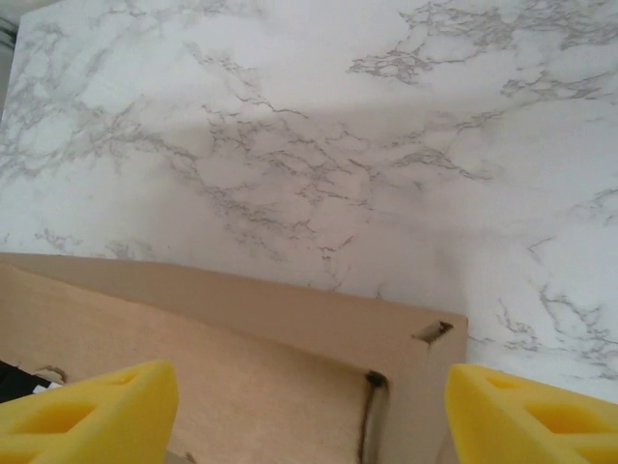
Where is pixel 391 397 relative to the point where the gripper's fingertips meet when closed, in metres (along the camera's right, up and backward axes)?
(0.023, -0.010, -0.013)

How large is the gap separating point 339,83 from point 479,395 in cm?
28.0

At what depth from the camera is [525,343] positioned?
22.7cm

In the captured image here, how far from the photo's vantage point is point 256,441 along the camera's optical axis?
12.0 centimetres

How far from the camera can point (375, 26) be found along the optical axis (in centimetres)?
30.0

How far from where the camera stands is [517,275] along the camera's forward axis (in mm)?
234

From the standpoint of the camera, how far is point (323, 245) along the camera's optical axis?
29.6 centimetres

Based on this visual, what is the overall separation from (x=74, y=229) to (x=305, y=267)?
0.31 metres

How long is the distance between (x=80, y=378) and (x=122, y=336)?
0.122ft

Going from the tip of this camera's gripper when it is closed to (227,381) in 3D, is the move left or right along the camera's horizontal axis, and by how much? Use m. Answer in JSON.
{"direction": "left", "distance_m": 0.028}

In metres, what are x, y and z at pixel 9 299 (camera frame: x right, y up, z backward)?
(-0.159, -0.034, -0.200)

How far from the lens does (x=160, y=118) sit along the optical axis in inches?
15.72

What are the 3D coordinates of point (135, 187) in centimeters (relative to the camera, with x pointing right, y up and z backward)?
(-18.4, 5.1, -40.3)

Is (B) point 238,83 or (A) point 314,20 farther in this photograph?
(B) point 238,83

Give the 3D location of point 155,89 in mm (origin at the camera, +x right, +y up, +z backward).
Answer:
(-166, 158, -409)

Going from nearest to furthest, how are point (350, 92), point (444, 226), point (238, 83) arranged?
point (444, 226)
point (350, 92)
point (238, 83)

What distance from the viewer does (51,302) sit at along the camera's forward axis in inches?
7.04

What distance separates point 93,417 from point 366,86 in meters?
0.29

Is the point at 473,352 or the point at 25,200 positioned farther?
the point at 25,200

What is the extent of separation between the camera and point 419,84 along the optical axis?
0.912ft

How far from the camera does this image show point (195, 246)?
354mm

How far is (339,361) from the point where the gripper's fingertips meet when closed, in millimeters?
19

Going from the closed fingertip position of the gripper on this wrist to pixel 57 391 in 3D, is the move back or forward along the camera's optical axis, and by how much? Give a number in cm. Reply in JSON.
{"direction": "back", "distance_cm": 2.1}

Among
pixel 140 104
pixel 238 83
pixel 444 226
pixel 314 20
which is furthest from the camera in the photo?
pixel 140 104

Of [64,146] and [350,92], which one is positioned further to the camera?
[64,146]

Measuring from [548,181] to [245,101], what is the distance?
25.4 centimetres

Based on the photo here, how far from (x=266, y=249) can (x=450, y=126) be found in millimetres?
169
